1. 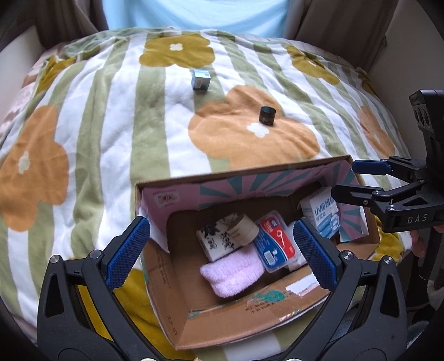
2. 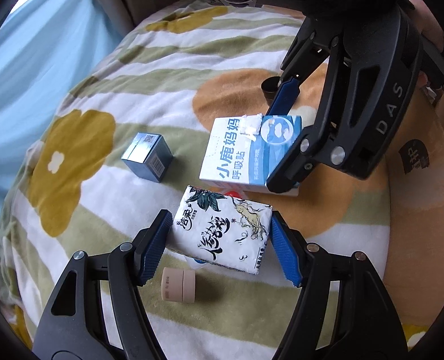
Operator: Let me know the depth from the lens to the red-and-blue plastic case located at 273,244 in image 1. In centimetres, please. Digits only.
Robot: 21.0
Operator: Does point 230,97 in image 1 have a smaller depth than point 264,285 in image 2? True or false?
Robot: False
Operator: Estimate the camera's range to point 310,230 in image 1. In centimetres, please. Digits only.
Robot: 9.0
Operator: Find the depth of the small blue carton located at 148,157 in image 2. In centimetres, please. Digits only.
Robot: 15.3
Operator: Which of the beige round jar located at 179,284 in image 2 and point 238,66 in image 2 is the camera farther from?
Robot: point 238,66 in image 2
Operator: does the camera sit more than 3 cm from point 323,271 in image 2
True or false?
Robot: True
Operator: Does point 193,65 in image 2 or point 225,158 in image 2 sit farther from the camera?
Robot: point 193,65 in image 2
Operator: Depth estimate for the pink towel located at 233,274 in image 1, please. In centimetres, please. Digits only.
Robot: 18.5
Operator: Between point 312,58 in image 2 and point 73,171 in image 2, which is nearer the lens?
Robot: point 312,58 in image 2
